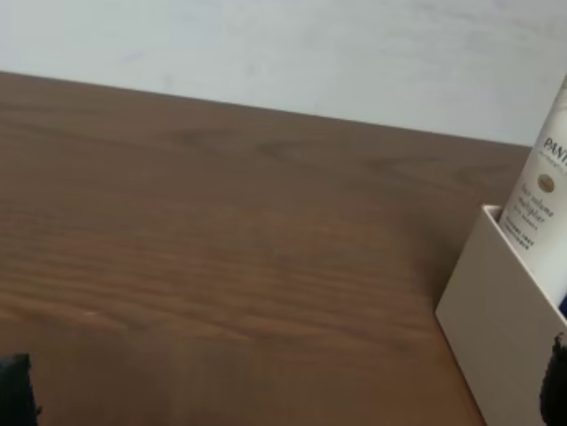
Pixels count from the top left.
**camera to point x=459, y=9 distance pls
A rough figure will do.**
approx. 22 inches

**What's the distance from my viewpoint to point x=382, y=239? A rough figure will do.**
approx. 17 inches

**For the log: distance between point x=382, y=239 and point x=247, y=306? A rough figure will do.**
approx. 6 inches

